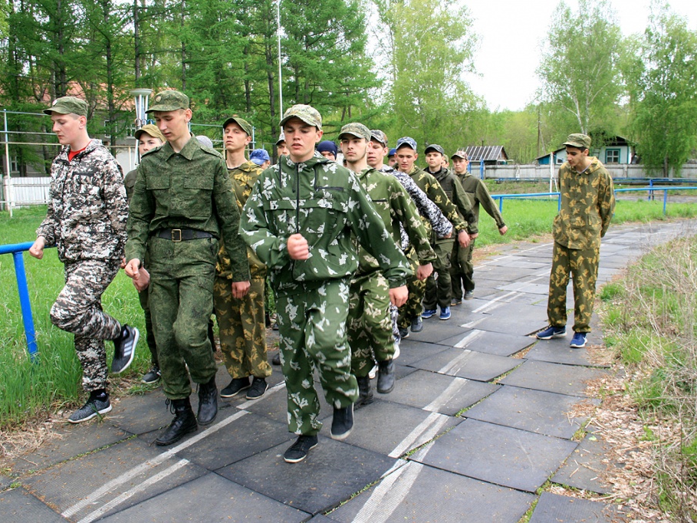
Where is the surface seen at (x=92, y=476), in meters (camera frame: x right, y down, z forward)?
(-1.46, 1.22, 3.57)

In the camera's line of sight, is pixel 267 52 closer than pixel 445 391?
No

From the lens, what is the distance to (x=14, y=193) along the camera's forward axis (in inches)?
1094

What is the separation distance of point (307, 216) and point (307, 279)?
1.23 feet

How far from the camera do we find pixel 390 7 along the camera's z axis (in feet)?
147

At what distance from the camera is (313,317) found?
3.58 metres

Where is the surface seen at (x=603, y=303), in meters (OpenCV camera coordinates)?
(3.30, 0.54, 7.94)

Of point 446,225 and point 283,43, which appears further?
point 283,43

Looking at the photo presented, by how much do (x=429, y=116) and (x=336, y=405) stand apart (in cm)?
4043

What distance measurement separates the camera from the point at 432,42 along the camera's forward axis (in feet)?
135

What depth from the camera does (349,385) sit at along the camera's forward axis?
3712mm

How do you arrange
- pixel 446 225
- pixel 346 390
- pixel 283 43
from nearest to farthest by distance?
pixel 346 390 < pixel 446 225 < pixel 283 43

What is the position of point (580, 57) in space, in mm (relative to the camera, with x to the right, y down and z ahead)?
(18010, -15835, 47639)

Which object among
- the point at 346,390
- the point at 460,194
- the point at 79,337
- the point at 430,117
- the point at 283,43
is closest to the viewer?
the point at 346,390

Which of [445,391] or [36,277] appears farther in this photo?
[36,277]

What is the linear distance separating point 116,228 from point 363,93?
27203mm

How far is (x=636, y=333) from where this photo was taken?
5.59 m

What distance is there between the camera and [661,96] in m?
49.1

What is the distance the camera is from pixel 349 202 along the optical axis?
3.73 metres

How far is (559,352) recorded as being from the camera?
19.4 feet

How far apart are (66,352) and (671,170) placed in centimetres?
5392

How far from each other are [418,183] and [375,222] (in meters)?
3.25

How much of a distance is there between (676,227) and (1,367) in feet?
48.3
